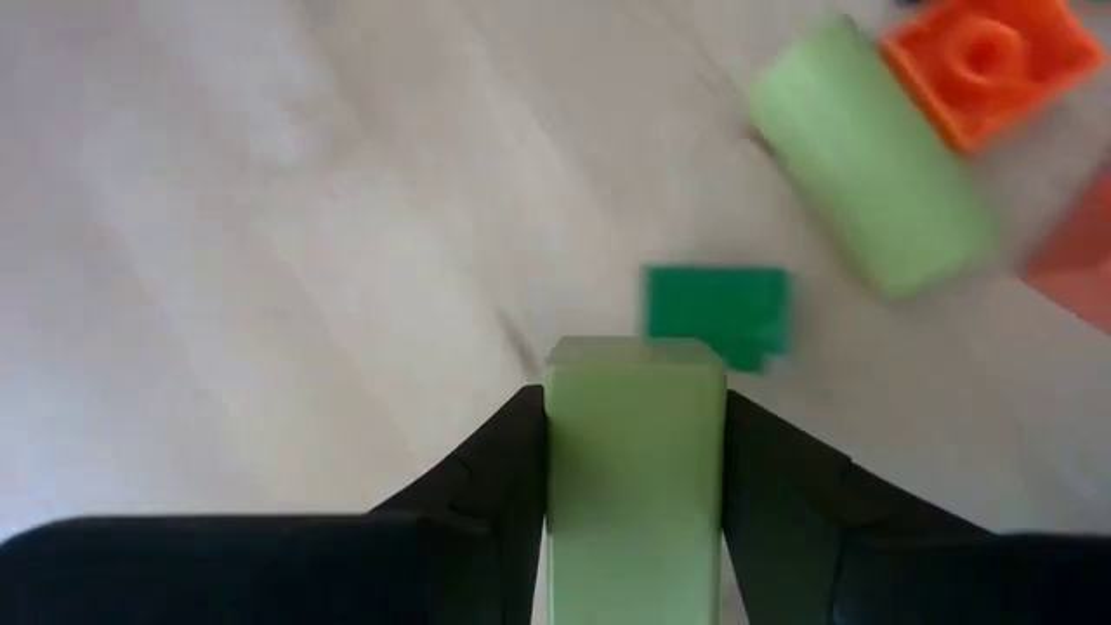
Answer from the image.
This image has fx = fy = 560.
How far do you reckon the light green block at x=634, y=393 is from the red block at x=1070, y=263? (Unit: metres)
Roughly 0.117 m.
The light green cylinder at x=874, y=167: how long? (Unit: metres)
It's 0.061 m long.
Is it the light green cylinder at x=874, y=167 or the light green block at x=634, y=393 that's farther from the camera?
It's the light green cylinder.
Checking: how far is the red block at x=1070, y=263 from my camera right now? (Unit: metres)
0.130 m.
